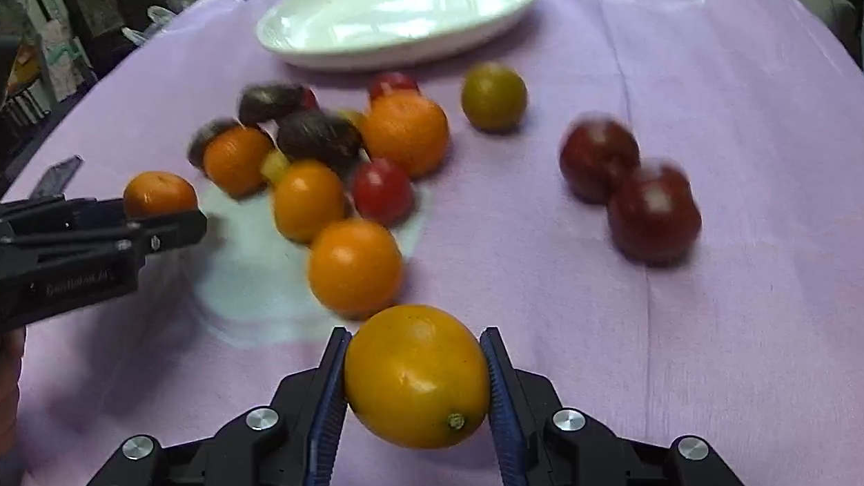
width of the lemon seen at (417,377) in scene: 34 mm
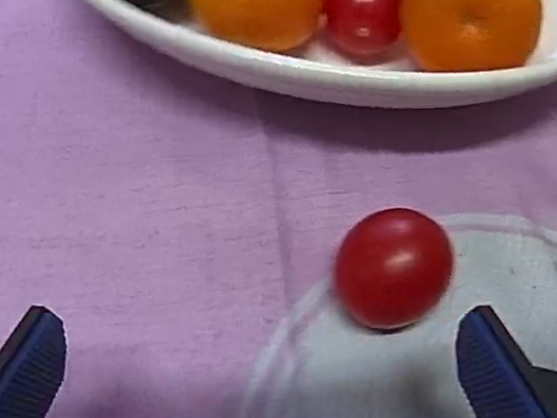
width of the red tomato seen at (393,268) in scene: 31 mm
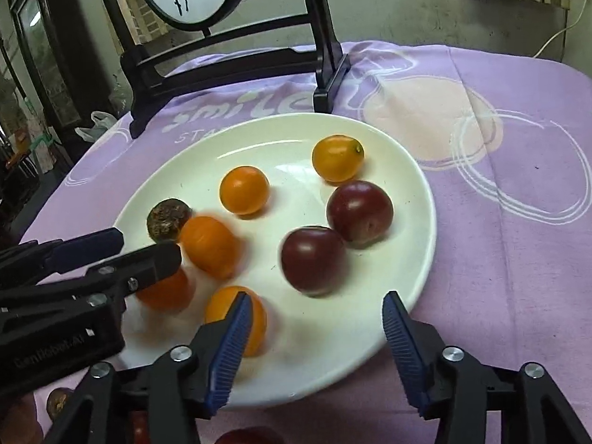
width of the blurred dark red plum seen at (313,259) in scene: 36 mm
